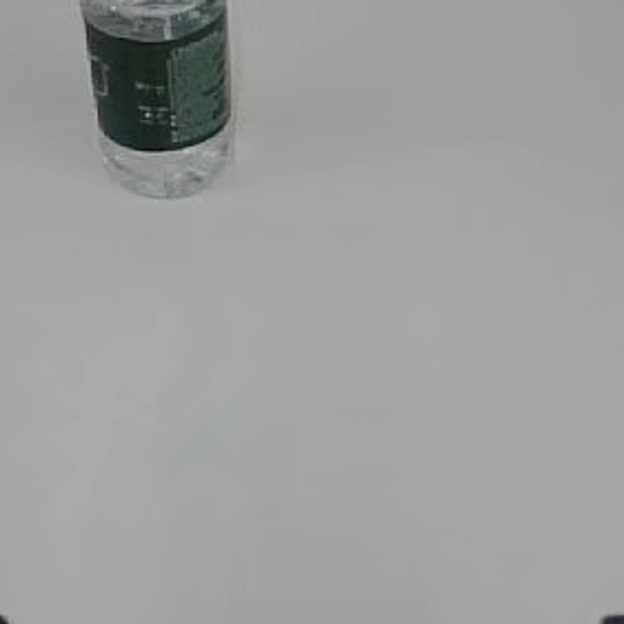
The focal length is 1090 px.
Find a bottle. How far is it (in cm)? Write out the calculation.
Pixel: (160, 58)
Edges: (90, 69), (229, 62)
Apparent span = √((229 − 90)² + (69 − 62)²) = 139 px
Physical span ≈ 5.7 cm
Depth = focal length × physical span / apparent span = 1090 × 5.7 / 139 = 44.7 cm
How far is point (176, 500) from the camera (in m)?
0.387
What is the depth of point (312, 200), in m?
0.497
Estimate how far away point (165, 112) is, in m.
0.454
